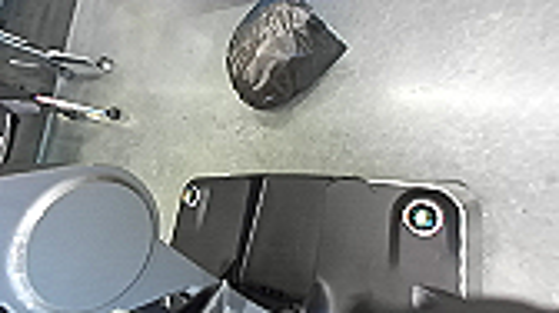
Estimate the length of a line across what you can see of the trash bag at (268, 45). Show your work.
Actual span ~ 24.6 cm
Endpoints: (245, 22), (308, 85)
Span in pixels = sqrt((308 - 245)**2 + (85 - 22)**2) = 89 px
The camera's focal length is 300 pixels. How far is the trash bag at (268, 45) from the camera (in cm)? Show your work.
Distance = focal length * actual span / span in pixels = 300 * 24.6 / 89 = 82.9 cm
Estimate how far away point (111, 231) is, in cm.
27.6
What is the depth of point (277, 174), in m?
0.72
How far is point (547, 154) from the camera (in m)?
0.62
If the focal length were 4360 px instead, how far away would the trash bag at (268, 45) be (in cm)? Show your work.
Distance = focal length * actual span / span in pixels = 4360 * 24.6 / 89 = 1205.1 cm
